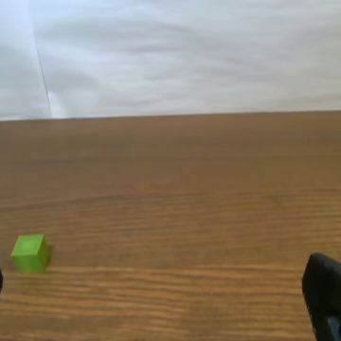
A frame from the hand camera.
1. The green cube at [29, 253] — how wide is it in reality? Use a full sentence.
The green cube at [29, 253] is roughly 3.6 cm across.
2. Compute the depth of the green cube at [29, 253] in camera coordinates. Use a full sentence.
The green cube at [29, 253] sits 30.7 cm from the camera.
